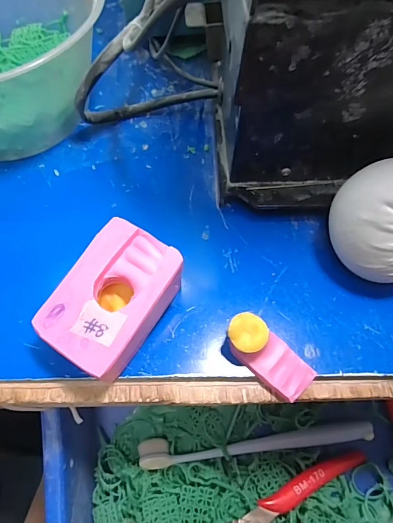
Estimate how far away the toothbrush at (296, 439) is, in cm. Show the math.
Opposite edges: (138, 456), (370, 424)
Physical span across the line of sight ≈ 18.0 cm
Apparent span = sqrt((370 - 138)^2 + (456 - 424)^2) = 234 px
Focal length ≈ 370 px
Depth = focal length * physical span / apparent span = 370 * 18.0 / 234 = 28.5 cm
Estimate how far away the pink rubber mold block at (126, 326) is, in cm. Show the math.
Opposite edges: (153, 235), (65, 358)
Physical span across the line of sight ≈ 7.7 cm
Apparent span = sqrt((153 - 65)^2 + (358 - 235)^2) = 151 px
Depth = focal length * physical span / apparent span = 370 * 7.7 / 151 = 18.9 cm
